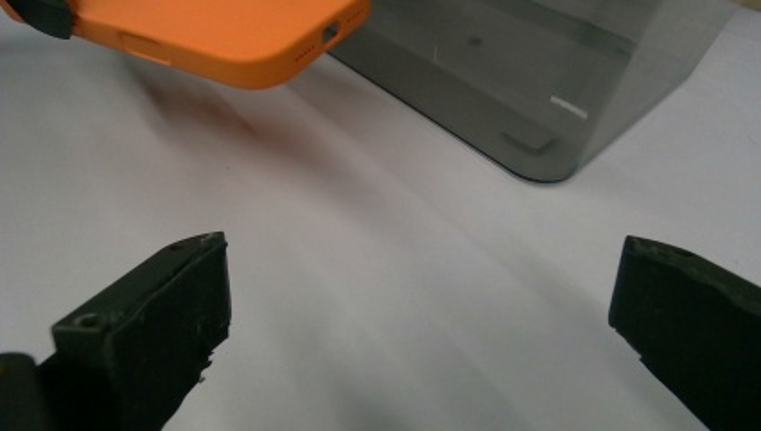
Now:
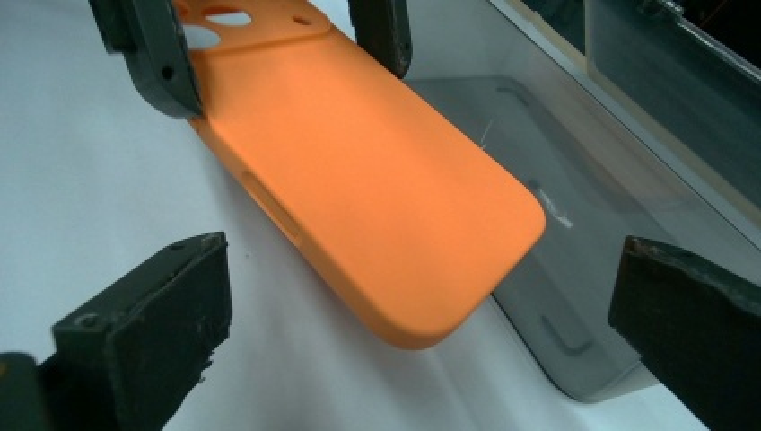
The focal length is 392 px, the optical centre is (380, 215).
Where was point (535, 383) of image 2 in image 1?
[505, 182]
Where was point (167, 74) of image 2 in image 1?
moved
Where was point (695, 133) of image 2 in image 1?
out of view
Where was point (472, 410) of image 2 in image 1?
[448, 215]
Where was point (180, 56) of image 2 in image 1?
out of view
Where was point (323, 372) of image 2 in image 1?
[311, 222]
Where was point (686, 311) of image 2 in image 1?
on the gripper
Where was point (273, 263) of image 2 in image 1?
[253, 165]
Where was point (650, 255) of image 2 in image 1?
on the gripper
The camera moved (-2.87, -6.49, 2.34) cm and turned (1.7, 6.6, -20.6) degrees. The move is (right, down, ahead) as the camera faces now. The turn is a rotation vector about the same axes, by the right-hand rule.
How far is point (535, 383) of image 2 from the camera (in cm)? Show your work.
In image 1: (505, 182)
Lens distortion: small
Without the rotation = (505, 182) rotated by (-1.7, -6.6, 20.6) degrees = (459, 231)
Disparity in y = 231 − 383 = -152 px
Pixels from centre = 231 − 215 = 16 px
Depth = (focal length × move down − pixels from centre × move ahead) ÷ disparity = (392 × (-6.49) − 16 × 2.34) ÷ (-152) = (-2544.08 − 37.44) ÷ (-152) = -2581.52 ÷ (-152) = 17.0 cm
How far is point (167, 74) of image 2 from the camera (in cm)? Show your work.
In image 1: it moved, so can't triangulate
Depth by eye ≈ 9.7 cm
